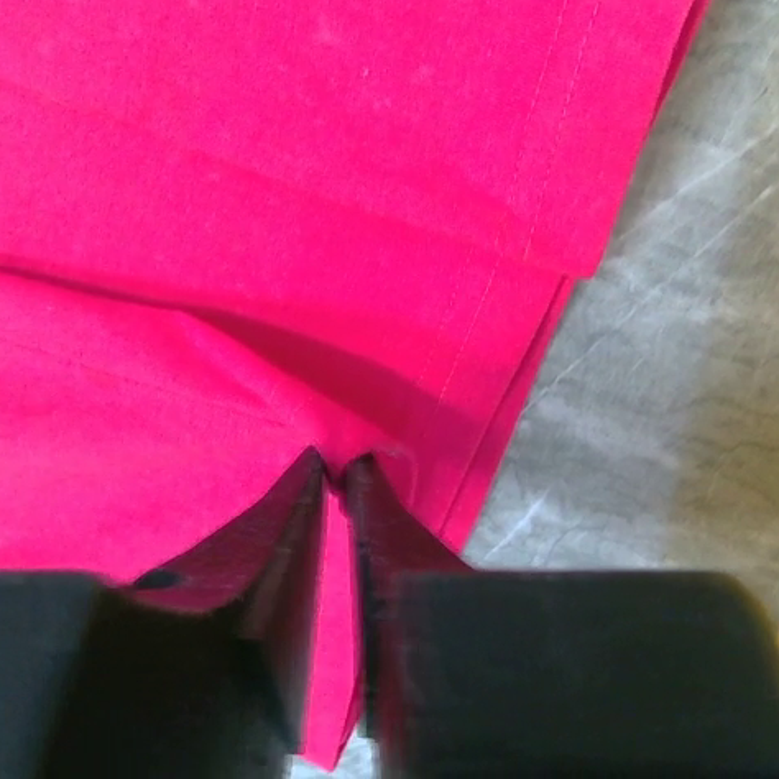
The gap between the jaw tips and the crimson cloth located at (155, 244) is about 7.4cm.
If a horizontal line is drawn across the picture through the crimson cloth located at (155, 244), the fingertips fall below it.
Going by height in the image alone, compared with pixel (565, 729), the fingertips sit higher.
